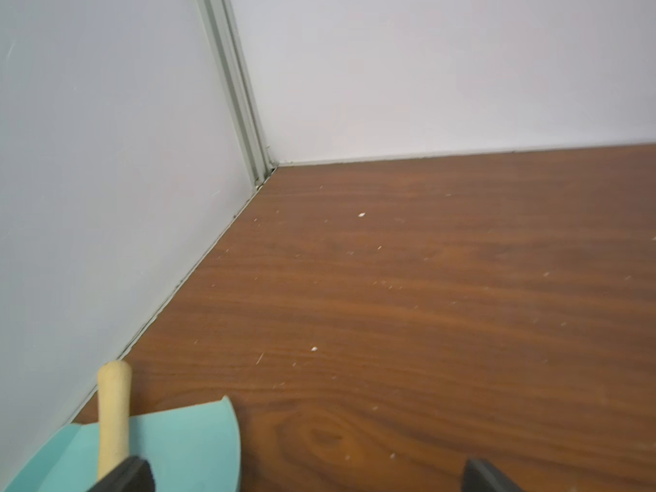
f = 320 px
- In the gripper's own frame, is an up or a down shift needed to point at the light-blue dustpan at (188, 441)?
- Down.
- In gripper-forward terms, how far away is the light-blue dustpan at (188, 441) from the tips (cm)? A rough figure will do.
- 8 centimeters.
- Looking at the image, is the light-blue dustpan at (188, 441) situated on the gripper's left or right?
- Left.
